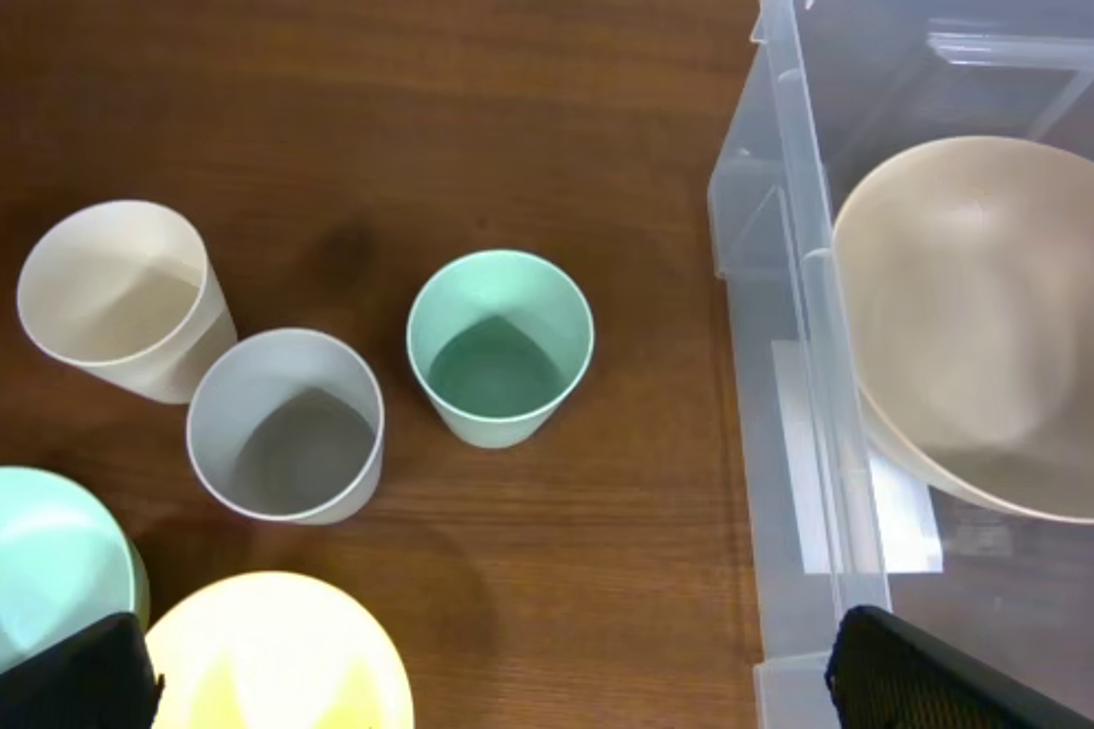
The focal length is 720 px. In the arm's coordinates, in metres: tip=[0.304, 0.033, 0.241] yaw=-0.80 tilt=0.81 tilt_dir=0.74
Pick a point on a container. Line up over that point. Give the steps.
Container: at (1062, 600)
Spot straight below the gripper: (478, 658)
Error right in the picture ≈ 0.291 m
Error up in the picture ≈ 0.028 m
Picture right, in the arm's axes = (cos(yaw), sin(yaw)) = (cos(-0.80), sin(-0.80)) = (0.697, -0.717)
Picture up, in the arm's axes = (-sin(yaw), cos(yaw)) = (0.717, 0.697)
Move = error right × picture right + error up × picture up = 0.291 × (0.697, -0.717) + 0.028 × (0.717, 0.697) = (0.223, -0.189) m
Goal = tip + move = (0.304, 0.033) + (0.223, -0.189) = (0.527, -0.156) m
Distance to move = √(0.223² + (-0.189)²) = 0.292 m
Lined up to begin with (within 0.02 m)? 0.292 ≥ 0.02, so no
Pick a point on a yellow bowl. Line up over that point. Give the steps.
Yellow bowl: at (286, 716)
Spot straight below the gripper: (478, 658)
Error right in the picture ≈ -0.085 m
Error up in the picture ≈ -0.026 m
Picture right, in the arm's axes = (cos(yaw), sin(yaw)) = (cos(-0.80), sin(-0.80)) = (0.697, -0.717)
Picture up, in the arm's axes = (-sin(yaw), cos(yaw)) = (0.717, 0.697)
Move = error right × picture right + error up × picture up = -0.085 × (0.697, -0.717) + (-0.026) × (0.717, 0.697) = (-0.078, 0.043) m
Goal = tip + move = (0.304, 0.033) + (-0.078, 0.043) = (0.226, 0.076) m
Distance to move = √((-0.078)² + 0.043²) = 0.089 m
Lined up to begin with (within 0.02 m)? 0.089 ≥ 0.02, so no
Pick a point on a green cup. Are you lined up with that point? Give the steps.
Green cup: at (501, 330)
Spot straight below the gripper: (478, 658)
Error right in the picture ≈ 0.009 m
Error up in the picture ≈ 0.157 m
Picture right, in the arm's axes = (cos(yaw), sin(yaw)) = (cos(-0.80), sin(-0.80)) = (0.697, -0.717)
Picture up, in the arm's axes = (-sin(yaw), cos(yaw)) = (0.717, 0.697)
Move = error right × picture right + error up × picture up = 0.009 × (0.697, -0.717) + 0.157 × (0.717, 0.697) = (0.119, 0.103) m
Goal = tip + move = (0.304, 0.033) + (0.119, 0.103) = (0.423, 0.136) m
Distance to move = √(0.119² + 0.103²) = 0.157 m
Lined up (within 0.02 m)? 0.157 ≥ 0.02, so no
